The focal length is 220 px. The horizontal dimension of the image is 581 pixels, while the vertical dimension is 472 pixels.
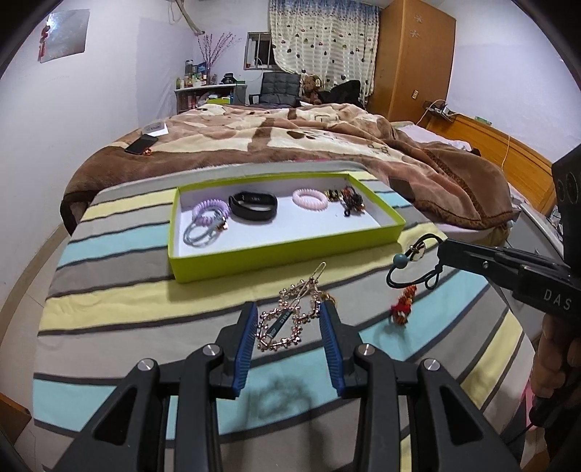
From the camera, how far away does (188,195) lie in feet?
0.94

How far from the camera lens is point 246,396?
131 millimetres

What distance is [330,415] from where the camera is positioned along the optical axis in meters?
0.12

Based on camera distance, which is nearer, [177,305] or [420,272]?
[177,305]

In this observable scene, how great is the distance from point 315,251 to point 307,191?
0.15 m

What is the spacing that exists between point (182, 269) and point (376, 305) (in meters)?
0.18

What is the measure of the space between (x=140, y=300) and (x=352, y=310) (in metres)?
0.20

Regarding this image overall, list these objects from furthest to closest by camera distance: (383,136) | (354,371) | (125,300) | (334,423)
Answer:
(383,136) → (125,300) → (334,423) → (354,371)

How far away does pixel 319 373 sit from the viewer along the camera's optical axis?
150 mm

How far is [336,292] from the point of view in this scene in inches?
8.31

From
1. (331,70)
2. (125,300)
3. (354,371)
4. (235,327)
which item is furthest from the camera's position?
(331,70)

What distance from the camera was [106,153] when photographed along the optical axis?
0.55 metres

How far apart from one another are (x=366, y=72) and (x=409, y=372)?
9.261 ft

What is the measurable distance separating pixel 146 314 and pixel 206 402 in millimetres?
154

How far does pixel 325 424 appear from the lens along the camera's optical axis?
0.387 ft

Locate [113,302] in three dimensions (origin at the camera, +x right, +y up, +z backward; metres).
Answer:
(-0.172, -0.052, -0.166)

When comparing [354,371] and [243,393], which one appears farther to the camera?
[243,393]

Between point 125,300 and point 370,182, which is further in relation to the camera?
point 370,182

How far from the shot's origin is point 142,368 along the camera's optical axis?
6.1 cm

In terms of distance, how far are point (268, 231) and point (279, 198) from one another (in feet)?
0.27

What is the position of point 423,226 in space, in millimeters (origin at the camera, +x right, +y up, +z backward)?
(223, 38, -316)

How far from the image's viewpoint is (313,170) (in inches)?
16.87

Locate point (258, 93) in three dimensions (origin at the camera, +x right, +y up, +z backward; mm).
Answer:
(-344, 1840, -2159)
